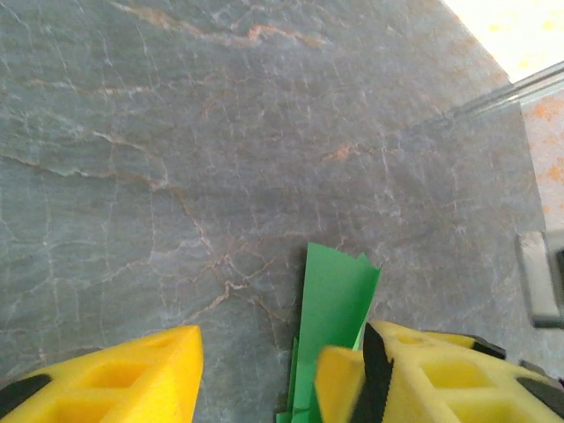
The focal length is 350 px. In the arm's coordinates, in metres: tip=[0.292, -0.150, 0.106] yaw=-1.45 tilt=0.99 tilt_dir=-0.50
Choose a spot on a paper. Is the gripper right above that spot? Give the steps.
Paper: at (339, 282)
Spot straight below the gripper: (151, 332)
Gap right in the picture ≈ 0.128 m
Gap up in the picture ≈ 0.030 m
Picture right, in the arm's axes = (cos(yaw), sin(yaw)) = (cos(-1.45), sin(-1.45)) = (0.121, -0.993)
Picture up, in the arm's axes = (-sin(yaw), cos(yaw)) = (0.993, 0.121)
Move = gap right × picture right + gap up × picture up = 0.128 × (0.121, -0.993) + 0.030 × (0.993, 0.121) = (0.045, -0.123) m
New position = tip + move = (0.292, -0.150) + (0.045, -0.123) = (0.337, -0.273) m
Distance to move = √(0.045² + (-0.123)²) = 0.131 m
Lined up (within 0.02 m)? 0.131 ≥ 0.02, so no
